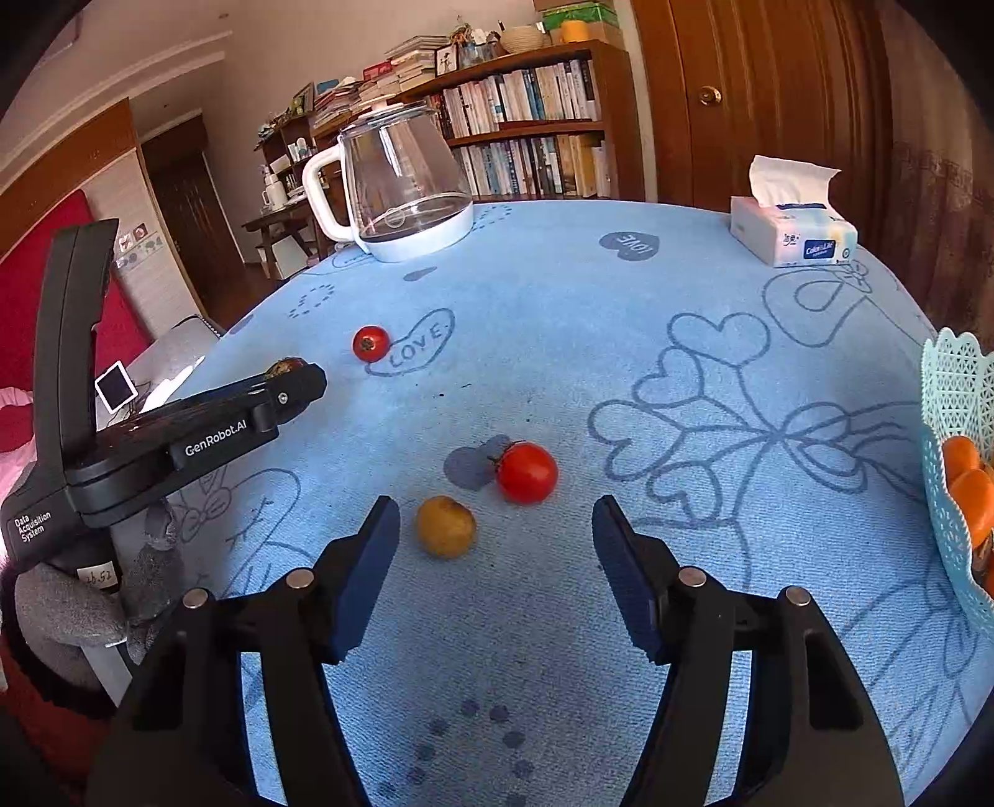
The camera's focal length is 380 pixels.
true width of the small tan round fruit near (446, 525) (centimeters): 2.7
